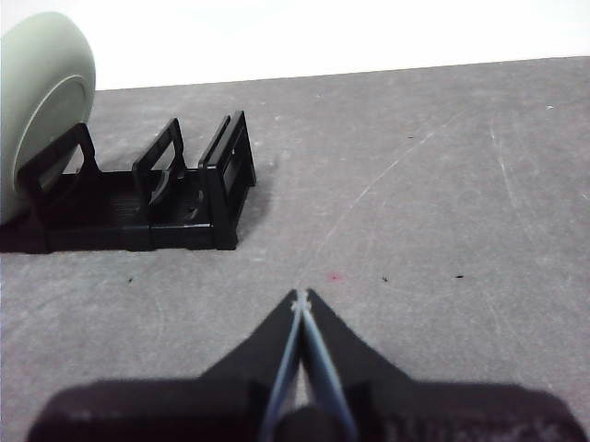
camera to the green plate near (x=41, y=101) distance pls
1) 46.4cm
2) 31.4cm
2
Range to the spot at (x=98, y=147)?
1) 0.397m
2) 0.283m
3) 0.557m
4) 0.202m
3
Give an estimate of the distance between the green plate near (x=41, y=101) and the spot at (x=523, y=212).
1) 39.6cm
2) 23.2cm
1
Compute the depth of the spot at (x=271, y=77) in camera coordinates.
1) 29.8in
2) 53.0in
1
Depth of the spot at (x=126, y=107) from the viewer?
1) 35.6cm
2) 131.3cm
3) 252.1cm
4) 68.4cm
4
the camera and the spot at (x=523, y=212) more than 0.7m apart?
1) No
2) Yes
1
